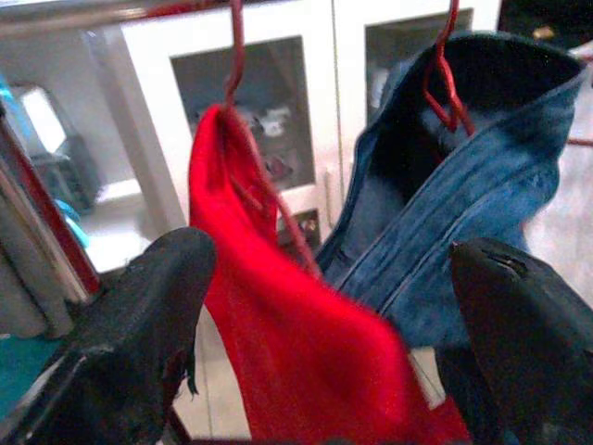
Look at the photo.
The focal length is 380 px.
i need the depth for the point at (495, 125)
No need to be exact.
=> The point at (495, 125) is at a depth of 20 centimeters.
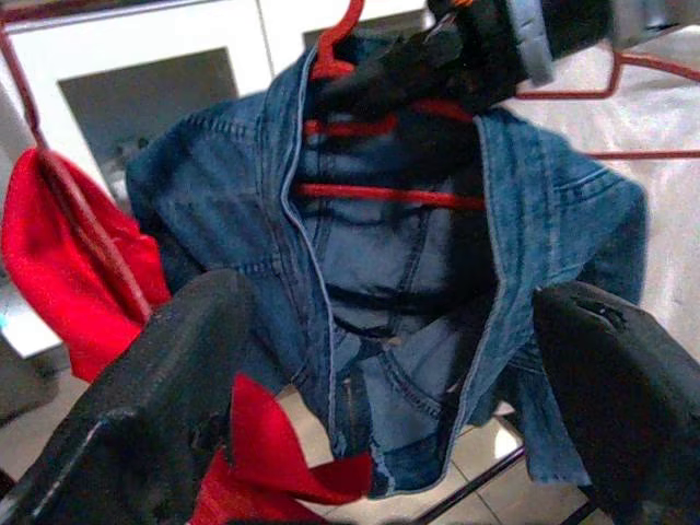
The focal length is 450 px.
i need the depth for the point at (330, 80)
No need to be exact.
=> The point at (330, 80) is at a depth of 25 centimeters.
